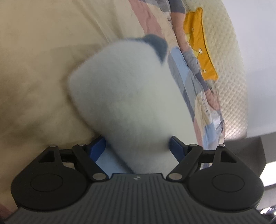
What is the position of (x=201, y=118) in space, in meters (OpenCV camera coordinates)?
(0.418, 0.069, 0.784)

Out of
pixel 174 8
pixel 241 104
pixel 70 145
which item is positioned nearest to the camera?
pixel 70 145

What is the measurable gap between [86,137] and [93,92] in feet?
0.179

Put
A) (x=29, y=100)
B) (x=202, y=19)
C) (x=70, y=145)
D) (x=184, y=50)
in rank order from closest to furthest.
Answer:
1. (x=29, y=100)
2. (x=70, y=145)
3. (x=184, y=50)
4. (x=202, y=19)

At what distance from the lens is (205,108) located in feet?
2.606

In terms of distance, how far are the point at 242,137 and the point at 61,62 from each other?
1915 mm

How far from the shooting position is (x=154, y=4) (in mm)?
468

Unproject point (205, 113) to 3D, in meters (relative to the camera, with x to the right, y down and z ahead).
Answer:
(0.462, 0.041, 0.798)

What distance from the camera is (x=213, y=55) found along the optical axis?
0.974m

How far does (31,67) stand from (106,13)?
188 mm

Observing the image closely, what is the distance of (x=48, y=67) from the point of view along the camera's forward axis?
0.367ft

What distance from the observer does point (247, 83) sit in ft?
3.218

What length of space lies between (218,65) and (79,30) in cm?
123.1

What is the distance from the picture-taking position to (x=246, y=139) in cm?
126.9

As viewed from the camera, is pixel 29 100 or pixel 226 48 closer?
pixel 29 100

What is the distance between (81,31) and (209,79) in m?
1.105

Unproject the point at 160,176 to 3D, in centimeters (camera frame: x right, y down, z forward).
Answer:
(1.2, 3.6, 6.1)

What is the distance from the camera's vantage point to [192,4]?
0.792 m

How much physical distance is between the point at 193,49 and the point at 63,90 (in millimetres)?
956

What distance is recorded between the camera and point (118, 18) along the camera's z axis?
232 mm

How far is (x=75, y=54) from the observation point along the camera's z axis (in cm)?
14.4

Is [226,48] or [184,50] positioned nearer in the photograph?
[184,50]

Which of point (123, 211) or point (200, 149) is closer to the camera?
point (123, 211)
